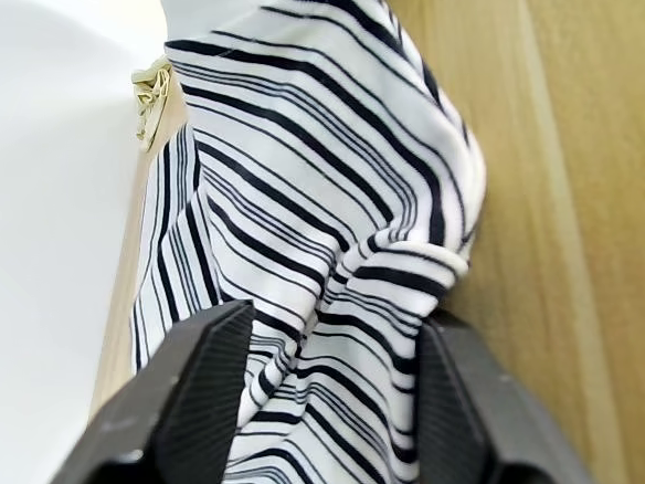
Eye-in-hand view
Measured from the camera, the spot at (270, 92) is 140 mm away.
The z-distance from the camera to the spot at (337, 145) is 122 mm.
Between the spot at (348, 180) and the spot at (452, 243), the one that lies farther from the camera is the spot at (348, 180).
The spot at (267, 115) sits 141 mm from the camera.
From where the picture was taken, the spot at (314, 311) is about 116 mm away.
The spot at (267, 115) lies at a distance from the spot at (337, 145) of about 38 mm.
